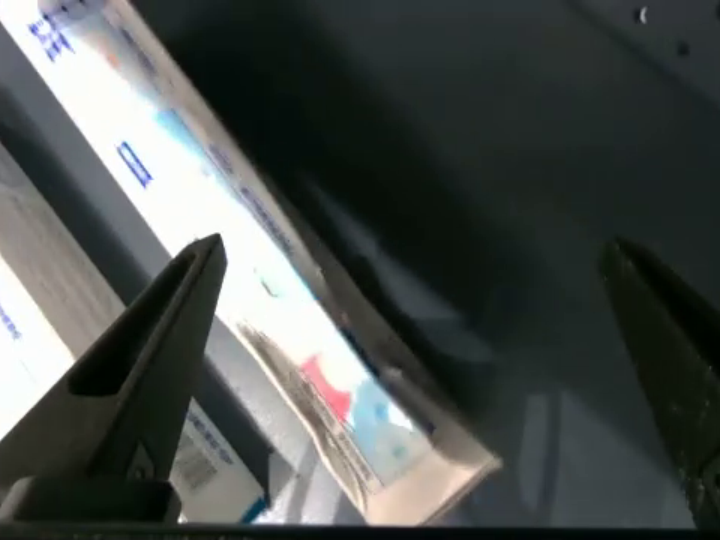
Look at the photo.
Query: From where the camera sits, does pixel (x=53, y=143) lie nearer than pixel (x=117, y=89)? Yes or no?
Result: no
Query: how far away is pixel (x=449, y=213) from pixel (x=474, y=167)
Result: The distance is about 2.5cm.
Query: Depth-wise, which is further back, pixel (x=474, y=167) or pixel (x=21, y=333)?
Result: I think pixel (x=474, y=167).
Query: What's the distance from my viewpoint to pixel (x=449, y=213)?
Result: I'd estimate 21.6cm.
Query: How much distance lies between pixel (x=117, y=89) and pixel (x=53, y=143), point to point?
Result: About 8.2cm apart.
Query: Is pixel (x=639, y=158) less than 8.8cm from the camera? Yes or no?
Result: no
